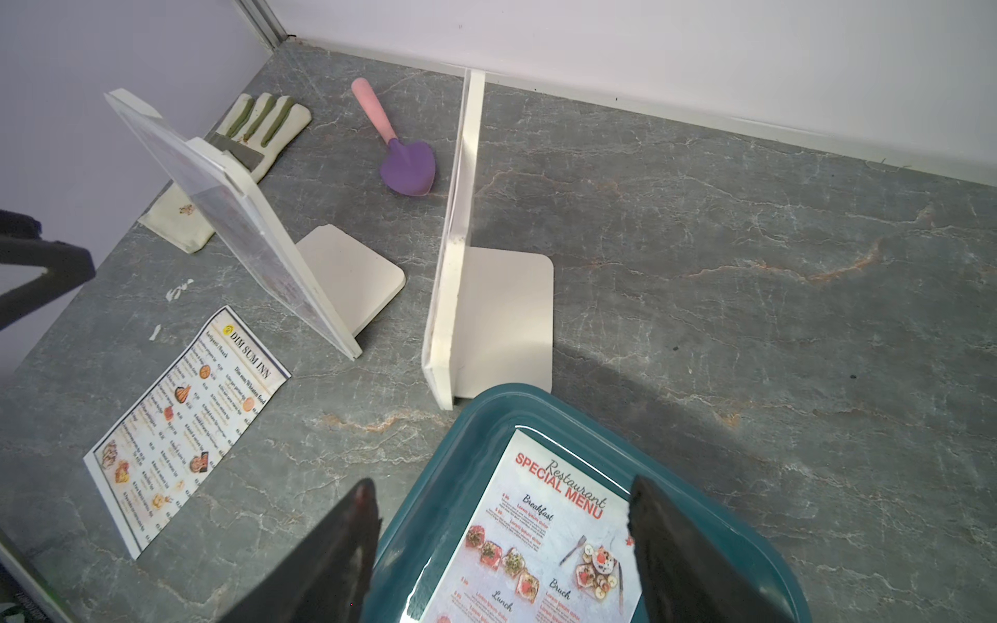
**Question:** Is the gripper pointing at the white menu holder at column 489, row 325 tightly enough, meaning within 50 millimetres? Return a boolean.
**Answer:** false

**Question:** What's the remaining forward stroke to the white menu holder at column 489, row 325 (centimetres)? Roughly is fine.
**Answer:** 26 centimetres

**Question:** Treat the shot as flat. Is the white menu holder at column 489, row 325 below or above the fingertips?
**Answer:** above

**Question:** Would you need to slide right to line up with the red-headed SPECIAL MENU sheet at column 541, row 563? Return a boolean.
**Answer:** true

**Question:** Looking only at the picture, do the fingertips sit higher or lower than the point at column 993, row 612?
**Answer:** higher

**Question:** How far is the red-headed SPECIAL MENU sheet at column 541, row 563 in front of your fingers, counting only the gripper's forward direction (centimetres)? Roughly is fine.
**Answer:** 10 centimetres

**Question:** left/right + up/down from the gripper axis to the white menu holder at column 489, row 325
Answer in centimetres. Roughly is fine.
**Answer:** left 1 centimetre / down 10 centimetres

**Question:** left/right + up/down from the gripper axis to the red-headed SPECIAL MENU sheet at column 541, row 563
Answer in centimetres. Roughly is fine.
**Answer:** right 3 centimetres / down 22 centimetres

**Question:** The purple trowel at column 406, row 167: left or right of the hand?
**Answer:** left

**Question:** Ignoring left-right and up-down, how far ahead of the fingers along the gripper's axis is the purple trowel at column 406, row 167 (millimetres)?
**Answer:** 413 millimetres

